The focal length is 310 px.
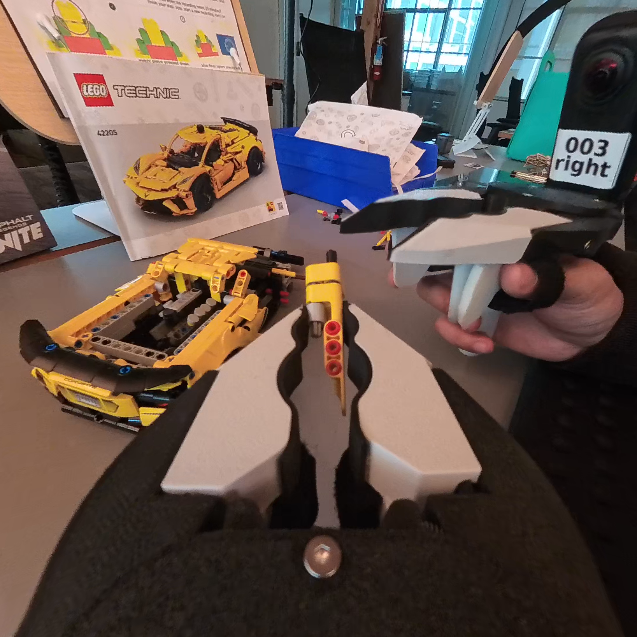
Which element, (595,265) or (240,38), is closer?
(595,265)

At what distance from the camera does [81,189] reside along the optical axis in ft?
7.11

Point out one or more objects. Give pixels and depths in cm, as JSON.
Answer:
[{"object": "yellow brick sub-assembly", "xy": [331, 309], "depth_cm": 12.9}, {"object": "grey table", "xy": [17, 470], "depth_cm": 18.5}]

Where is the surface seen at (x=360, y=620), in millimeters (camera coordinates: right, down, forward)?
(6, 42, 40)

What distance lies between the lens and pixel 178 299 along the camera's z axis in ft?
0.87

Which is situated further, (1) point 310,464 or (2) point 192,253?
(2) point 192,253

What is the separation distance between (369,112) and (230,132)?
0.34 metres

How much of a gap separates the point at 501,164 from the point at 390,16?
3902mm

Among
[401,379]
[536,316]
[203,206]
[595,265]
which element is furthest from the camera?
[203,206]

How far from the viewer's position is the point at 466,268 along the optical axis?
5.85 inches

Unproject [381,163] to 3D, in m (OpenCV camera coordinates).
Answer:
(0.103, -0.246, 0.516)

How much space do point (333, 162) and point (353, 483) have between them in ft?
1.77

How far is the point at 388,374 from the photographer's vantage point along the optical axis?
0.301 feet

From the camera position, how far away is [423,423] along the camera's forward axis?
0.07m

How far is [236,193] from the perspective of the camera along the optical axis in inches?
19.00

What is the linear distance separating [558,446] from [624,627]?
90 mm

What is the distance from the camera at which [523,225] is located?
0.14 metres

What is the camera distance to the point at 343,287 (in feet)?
1.24
